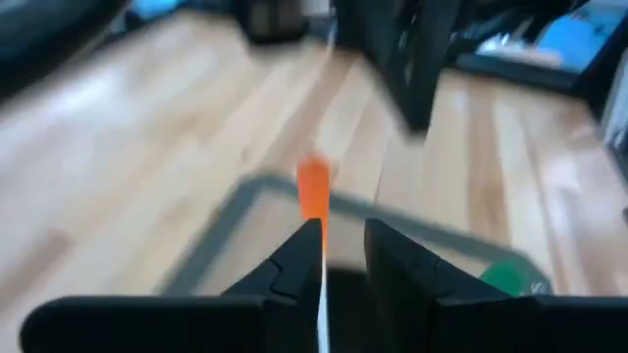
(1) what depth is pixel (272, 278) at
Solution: Around 6.5 centimeters.
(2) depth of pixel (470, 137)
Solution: Around 40.4 centimeters.
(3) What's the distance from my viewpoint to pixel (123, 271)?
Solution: Around 24.3 centimeters.
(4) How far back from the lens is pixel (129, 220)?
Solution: Around 27.6 centimeters.
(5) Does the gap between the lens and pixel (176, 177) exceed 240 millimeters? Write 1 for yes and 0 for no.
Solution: 1
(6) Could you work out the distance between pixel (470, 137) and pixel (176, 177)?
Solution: Around 35.1 centimeters.
